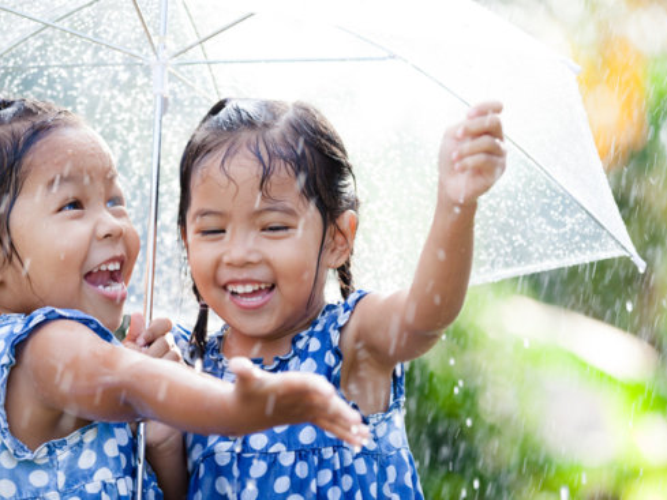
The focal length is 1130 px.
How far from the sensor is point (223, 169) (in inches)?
105

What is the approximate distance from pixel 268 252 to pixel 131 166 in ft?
2.74

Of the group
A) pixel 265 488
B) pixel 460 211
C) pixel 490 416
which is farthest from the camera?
pixel 490 416

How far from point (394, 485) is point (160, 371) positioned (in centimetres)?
89

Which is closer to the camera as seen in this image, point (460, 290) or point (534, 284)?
point (460, 290)

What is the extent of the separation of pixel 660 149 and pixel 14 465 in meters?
5.10

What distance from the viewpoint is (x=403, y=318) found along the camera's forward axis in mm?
2497

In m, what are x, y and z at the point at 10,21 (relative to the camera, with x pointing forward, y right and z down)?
(3.07, -0.89, -0.63)

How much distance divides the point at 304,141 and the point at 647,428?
3614mm

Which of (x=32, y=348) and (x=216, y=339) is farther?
(x=216, y=339)

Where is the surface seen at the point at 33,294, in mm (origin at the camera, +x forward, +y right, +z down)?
(2530, -679, 102)

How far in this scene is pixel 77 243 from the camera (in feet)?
8.26

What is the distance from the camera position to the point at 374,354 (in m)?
2.72

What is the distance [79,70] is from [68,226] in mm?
843

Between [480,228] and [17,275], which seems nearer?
[17,275]

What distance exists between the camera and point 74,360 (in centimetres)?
219

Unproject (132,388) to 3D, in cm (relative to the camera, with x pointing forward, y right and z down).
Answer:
(210, -38, 26)

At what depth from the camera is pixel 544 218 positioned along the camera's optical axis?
2.90 meters

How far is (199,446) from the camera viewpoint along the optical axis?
2.72 meters

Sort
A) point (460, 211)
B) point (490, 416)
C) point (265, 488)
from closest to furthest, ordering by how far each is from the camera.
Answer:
point (460, 211) < point (265, 488) < point (490, 416)

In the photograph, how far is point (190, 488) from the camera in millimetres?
2723

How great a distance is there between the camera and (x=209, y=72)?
331 cm

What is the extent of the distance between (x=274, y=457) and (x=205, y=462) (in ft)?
0.56
